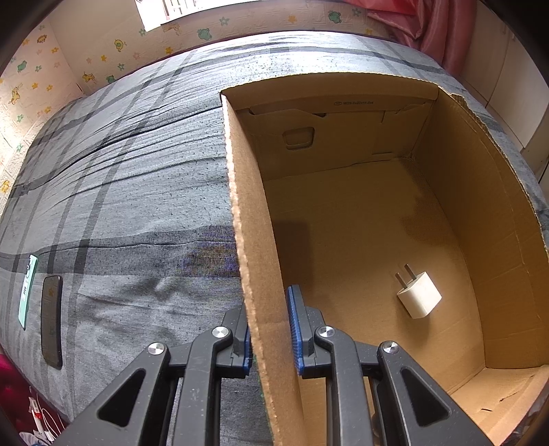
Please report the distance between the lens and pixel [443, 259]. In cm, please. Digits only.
16.4
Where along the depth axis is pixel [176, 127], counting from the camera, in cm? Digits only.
31.4
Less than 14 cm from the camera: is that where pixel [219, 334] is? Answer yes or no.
Yes.
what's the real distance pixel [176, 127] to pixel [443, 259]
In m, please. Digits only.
0.436
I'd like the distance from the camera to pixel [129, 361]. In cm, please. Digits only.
15.5
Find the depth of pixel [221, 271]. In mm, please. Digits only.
191
